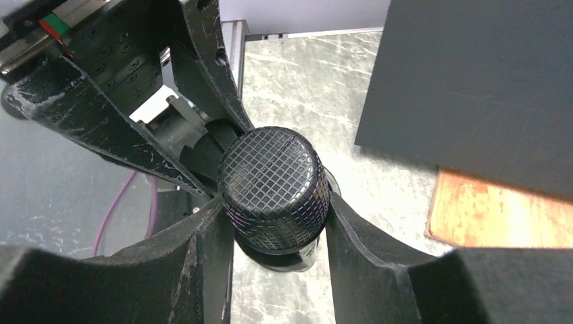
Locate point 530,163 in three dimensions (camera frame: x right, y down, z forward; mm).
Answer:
(299, 4, 364)

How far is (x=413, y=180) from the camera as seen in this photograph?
441mm

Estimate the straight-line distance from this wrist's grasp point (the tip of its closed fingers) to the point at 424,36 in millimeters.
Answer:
250

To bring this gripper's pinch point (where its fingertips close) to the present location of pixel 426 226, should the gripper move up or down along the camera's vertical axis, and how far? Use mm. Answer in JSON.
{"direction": "down", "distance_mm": 75}

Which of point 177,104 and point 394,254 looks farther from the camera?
point 177,104

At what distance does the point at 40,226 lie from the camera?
46.3cm

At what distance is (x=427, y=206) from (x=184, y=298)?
16.42 inches

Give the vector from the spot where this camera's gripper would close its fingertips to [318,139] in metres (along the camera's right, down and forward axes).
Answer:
(0.049, -0.053, 0.330)

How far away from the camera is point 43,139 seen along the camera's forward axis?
524 millimetres

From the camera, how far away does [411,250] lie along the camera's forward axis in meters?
0.074

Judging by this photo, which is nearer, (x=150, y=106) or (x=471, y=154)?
(x=150, y=106)

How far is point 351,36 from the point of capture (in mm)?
551

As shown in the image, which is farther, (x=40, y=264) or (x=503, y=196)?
(x=503, y=196)

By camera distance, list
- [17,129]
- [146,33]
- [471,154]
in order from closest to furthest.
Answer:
[146,33] → [471,154] → [17,129]

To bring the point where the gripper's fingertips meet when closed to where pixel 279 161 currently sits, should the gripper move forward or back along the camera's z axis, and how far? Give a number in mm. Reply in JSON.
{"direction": "back", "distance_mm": 48}

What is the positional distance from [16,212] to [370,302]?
2.059 ft

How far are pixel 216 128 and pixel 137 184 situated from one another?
0.363 metres

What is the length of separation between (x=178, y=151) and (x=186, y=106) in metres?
0.054

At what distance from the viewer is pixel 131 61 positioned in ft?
0.447

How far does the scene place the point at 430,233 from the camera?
40.1 centimetres

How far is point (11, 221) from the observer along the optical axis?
1.545 ft

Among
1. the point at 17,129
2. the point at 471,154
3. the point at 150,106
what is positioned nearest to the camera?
the point at 150,106

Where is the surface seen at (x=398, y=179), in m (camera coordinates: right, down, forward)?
(0.161, 0.028, 0.443)

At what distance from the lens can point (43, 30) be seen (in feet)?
0.310

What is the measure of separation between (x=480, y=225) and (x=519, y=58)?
0.224 metres

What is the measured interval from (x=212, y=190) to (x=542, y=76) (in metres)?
0.333

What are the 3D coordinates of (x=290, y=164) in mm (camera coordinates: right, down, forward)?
(-1, 1, 101)
